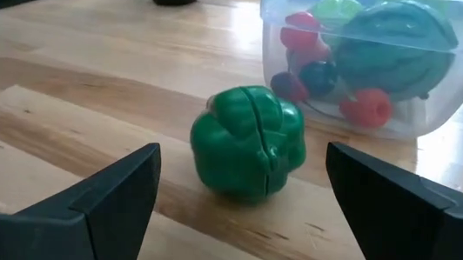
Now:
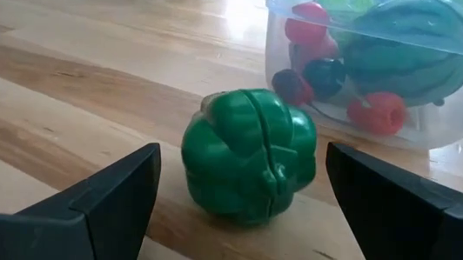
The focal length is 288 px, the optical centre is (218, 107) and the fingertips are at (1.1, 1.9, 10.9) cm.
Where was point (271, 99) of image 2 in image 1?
[263, 93]
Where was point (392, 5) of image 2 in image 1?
[374, 11]
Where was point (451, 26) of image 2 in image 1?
[426, 27]
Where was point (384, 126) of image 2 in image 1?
[372, 119]
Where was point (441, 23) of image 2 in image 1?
[418, 25]
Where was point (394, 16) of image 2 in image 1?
[376, 20]
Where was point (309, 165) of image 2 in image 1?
[298, 147]
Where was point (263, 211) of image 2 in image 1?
[260, 188]
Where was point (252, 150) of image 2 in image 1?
[248, 134]
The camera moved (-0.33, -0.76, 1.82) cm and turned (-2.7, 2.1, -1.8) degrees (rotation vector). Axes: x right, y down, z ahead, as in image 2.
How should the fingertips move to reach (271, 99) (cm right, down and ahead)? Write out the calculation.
Match in image 1: (263, 93)
Lens distortion: small
Without the rotation = (263, 93) rotated by (2.7, -2.1, 1.8) degrees = (253, 81)
Parallax in x = 253 - 271 = -18 px
Pixels from centre = 253 - 218 = 35 px
Depth = (focal length * move right - pixels from centre * move ahead) / parallax = (288 * (-0.33) - 35 * 1.82) / (-18) = (-95.04 - 63.7) / (-18) = -158.74 / (-18) = 8.8 cm
Right of the camera = (x - centre x) * depth / focal length = (271 - 218) * 8.8 / 288 = 1.6 cm
Down from the camera = (y - centre y) * depth / focal length = (99 - 107) * 8.8 / 288 = -0.2 cm
Offset = (right, down, depth) - fingertips = (1.6, -0.2, 8.8) - (1.1, 1.9, 10.9) = (0.5, -2.1, -2.1) cm
Between the fingers? no
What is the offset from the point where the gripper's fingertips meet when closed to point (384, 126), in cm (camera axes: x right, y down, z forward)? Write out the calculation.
Match in image 1: (372, 119)
Lens distortion: small
Without the rotation = (372, 119) rotated by (2.7, -2.1, 1.8) degrees = (358, 110)
Parallax in x = 358 - 384 = -26 px
Pixels from centre = 358 - 218 = 140 px
Depth = (focal length * move right - pixels from centre * move ahead) / parallax = (288 * (-0.33) - 140 * 1.82) / (-26) = (-95.04 - 254.8) / (-26) = -349.84 / (-26) = 13.5 cm
Right of the camera = (x - centre x) * depth / focal length = (384 - 218) * 13.5 / 288 = 7.8 cm
Down from the camera = (y - centre y) * depth / focal length = (126 - 107) * 13.5 / 288 = 0.9 cm
Offset = (right, down, depth) - fingertips = (7.8, 0.9, 13.5) - (1.1, 1.9, 10.9) = (6.7, -1.0, 2.6) cm
Between the fingers? no
